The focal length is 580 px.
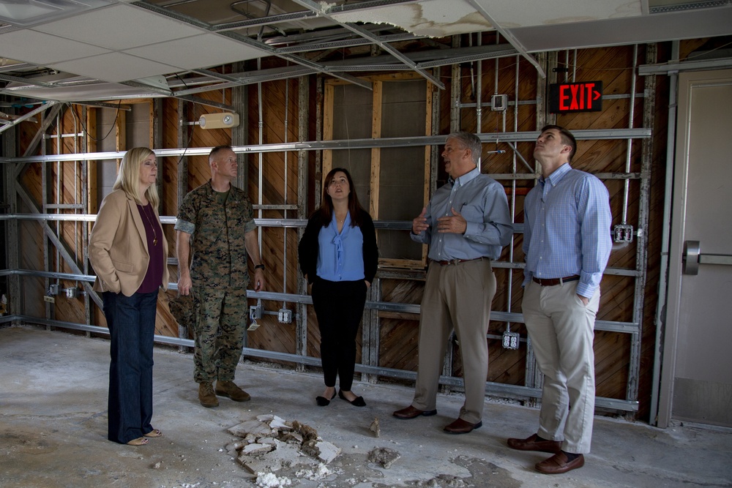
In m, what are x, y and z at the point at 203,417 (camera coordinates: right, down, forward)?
(-1.10, 1.18, 3.94)

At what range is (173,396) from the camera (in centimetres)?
437

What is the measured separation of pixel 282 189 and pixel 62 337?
10.3ft

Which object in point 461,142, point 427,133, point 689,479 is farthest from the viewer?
point 427,133

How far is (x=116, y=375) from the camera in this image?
131 inches

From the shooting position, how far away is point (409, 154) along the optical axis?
466 cm

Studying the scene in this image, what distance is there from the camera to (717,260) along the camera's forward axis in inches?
147

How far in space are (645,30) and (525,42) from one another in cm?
64

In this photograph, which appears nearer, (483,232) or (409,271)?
(483,232)

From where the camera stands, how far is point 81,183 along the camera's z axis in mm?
6324

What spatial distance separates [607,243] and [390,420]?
1.84 meters

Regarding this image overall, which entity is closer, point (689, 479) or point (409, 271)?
point (689, 479)

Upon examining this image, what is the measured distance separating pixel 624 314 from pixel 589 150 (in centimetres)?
116

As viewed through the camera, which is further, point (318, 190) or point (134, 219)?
point (318, 190)

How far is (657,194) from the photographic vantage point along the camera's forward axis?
3.90 metres

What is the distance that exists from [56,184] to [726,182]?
647 centimetres

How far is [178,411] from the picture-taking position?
404 cm

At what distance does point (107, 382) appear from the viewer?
4672 millimetres

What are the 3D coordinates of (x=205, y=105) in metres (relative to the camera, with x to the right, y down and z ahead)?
(-1.55, -1.33, 5.59)

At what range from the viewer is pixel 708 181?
3750 mm

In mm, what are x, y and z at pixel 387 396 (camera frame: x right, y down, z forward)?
(166, 1170, 4465)

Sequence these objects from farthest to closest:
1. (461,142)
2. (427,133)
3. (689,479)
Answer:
(427,133), (461,142), (689,479)

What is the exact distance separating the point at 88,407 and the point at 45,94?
268 cm
